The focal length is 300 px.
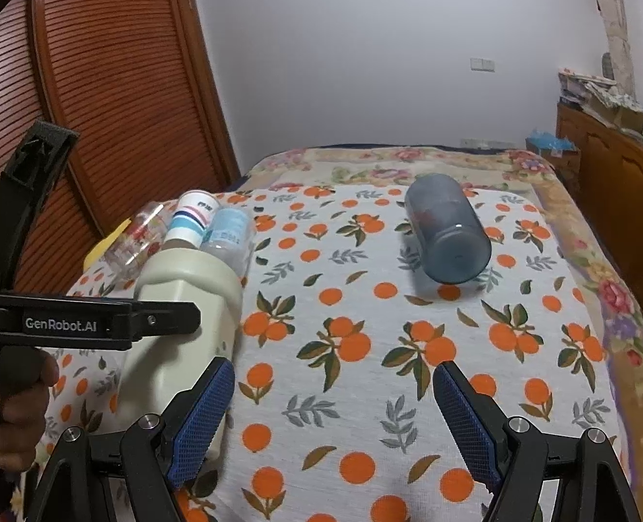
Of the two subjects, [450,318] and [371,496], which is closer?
[371,496]

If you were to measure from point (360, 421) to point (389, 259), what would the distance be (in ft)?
0.54

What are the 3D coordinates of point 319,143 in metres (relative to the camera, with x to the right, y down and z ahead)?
(-0.024, -0.911, 2.189)

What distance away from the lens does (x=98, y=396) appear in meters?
0.21

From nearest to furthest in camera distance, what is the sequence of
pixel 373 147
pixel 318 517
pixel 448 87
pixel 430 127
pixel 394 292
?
pixel 318 517, pixel 394 292, pixel 373 147, pixel 448 87, pixel 430 127

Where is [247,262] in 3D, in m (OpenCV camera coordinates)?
(-0.076, 0.001, 0.300)

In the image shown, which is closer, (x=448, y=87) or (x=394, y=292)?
(x=394, y=292)

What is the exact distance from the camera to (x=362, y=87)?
182.6 centimetres

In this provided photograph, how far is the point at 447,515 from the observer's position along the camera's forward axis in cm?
10.9

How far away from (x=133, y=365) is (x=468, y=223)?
25.7 cm

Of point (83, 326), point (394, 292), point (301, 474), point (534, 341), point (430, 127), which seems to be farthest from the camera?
point (430, 127)

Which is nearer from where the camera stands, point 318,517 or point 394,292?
point 318,517

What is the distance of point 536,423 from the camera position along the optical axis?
0.14 metres

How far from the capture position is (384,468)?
0.464ft

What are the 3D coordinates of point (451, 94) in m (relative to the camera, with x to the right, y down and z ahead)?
(0.868, -1.159, 1.677)

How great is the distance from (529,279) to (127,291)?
1.501 ft

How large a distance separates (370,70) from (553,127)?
1397 mm

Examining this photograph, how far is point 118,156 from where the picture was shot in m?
0.80

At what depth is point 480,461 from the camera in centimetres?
6.1

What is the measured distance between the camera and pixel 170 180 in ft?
3.47

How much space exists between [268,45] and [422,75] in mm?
1106

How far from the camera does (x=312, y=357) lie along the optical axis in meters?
0.22

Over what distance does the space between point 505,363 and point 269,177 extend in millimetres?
1167
